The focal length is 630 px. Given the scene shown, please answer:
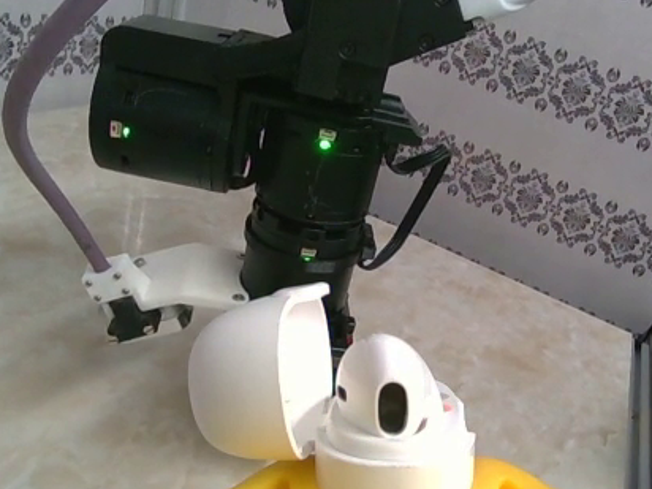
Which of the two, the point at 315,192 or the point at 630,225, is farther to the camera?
the point at 630,225

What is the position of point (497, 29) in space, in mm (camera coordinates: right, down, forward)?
(190, -238, 682)

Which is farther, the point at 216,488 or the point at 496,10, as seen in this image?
the point at 216,488

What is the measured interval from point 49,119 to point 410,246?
433mm

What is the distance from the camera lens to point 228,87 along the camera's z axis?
27.2cm

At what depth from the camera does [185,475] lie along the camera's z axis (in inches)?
13.59

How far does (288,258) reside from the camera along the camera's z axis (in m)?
0.300

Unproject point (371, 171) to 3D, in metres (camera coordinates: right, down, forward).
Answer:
(0.021, -0.034, 0.291)

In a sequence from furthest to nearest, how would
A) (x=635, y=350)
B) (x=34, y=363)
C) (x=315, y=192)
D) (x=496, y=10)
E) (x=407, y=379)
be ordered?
1. (x=635, y=350)
2. (x=34, y=363)
3. (x=315, y=192)
4. (x=496, y=10)
5. (x=407, y=379)

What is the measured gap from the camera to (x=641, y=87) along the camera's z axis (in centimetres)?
63.0

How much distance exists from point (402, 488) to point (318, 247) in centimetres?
22.8

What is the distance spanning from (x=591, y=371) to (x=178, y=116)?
443 millimetres

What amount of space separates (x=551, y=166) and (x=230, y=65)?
1.716 ft

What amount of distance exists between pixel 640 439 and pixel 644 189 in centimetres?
29.7

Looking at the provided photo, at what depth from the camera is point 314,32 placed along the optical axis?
0.792ft

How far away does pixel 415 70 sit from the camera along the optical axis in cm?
73.8

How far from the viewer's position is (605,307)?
0.714 m

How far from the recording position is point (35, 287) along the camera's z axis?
1.517 feet

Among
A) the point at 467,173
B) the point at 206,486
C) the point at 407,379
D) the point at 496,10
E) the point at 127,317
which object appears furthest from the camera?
the point at 467,173

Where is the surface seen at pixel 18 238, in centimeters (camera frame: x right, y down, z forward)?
(-24.1, -0.4, 51.3)

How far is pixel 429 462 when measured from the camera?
7.1cm

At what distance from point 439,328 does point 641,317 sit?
1.006ft

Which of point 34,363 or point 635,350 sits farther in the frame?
point 635,350
